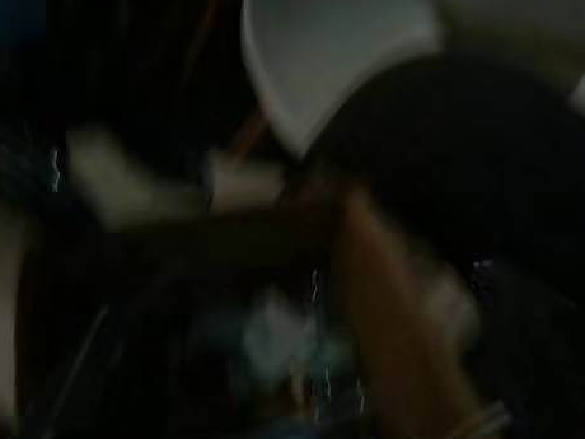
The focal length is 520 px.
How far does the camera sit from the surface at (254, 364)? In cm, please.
It's 40.5 cm away.

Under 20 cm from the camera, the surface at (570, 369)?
Yes

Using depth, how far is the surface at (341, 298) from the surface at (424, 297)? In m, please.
Estimated: 0.095 m.

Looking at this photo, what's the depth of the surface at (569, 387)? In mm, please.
Maybe 77 mm.

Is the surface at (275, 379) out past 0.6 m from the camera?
No

